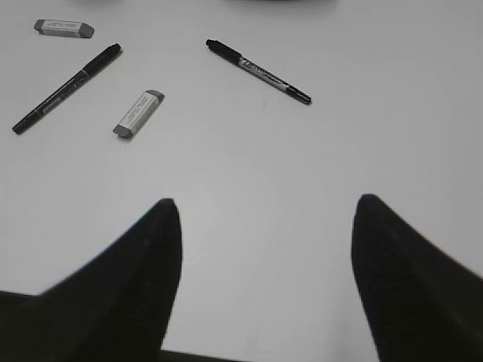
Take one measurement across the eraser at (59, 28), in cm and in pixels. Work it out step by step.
Real size: about 6.6 cm
Edge pixels: (34, 26), (93, 31)
Apparent size = sqrt((93 - 34)^2 + (31 - 26)^2) = 59 px
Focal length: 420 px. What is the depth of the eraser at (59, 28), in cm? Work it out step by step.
Depth = focal length * real size / apparent size = 420 * 6.6 / 59 = 47.0 cm
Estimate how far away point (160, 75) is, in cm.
44.8
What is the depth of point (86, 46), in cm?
47.1
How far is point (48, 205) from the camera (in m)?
0.369
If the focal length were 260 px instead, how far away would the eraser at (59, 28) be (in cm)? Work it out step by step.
Depth = focal length * real size / apparent size = 260 * 6.6 / 59 = 29.1 cm
